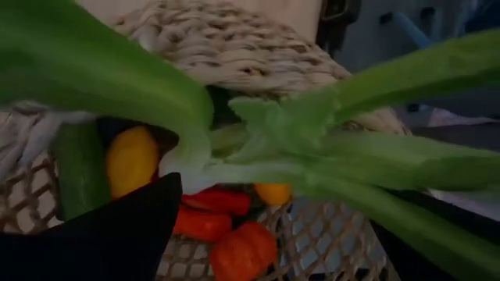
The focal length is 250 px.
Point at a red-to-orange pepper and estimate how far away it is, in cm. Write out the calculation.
Location: (204, 225)
Endpoints: (200, 239), (205, 212)
Size in pixels = √((205 − 200)² + (239 − 212)²) = 27 px
True size ≈ 3.6 cm
Depth = focal length × true size / size in pixels = 250 × 3.6 / 27 = 33.3 cm
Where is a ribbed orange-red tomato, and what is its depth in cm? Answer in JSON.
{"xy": [244, 254], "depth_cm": 29.2}
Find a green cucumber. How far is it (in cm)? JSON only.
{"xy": [76, 145], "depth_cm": 21.0}
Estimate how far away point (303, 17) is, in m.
0.38
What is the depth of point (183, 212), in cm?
31.1
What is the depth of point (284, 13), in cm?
36.0
